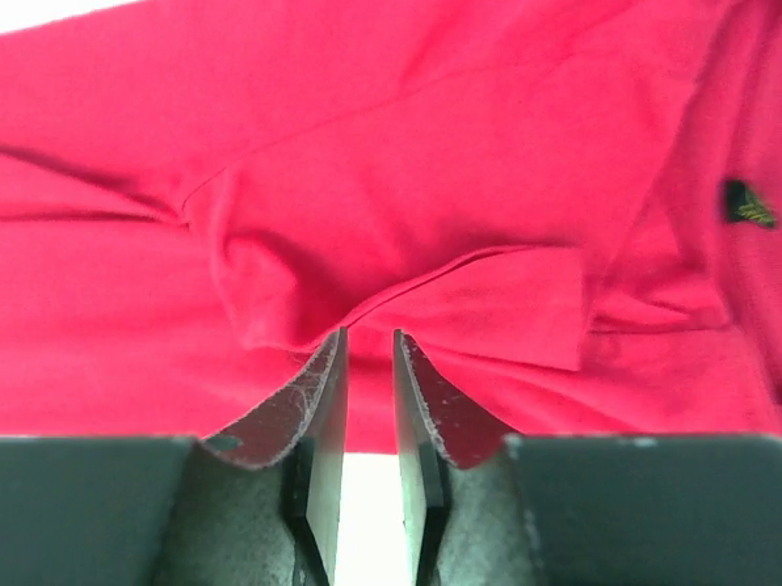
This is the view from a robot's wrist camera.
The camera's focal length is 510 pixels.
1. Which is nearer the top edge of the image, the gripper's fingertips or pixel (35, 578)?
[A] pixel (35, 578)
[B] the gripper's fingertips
B
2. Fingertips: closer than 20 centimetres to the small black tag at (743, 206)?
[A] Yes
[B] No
A
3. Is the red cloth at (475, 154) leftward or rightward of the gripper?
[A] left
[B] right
B
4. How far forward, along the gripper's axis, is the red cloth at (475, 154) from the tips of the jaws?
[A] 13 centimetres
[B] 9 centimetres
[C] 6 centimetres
B
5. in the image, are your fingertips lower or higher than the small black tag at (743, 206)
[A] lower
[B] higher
A
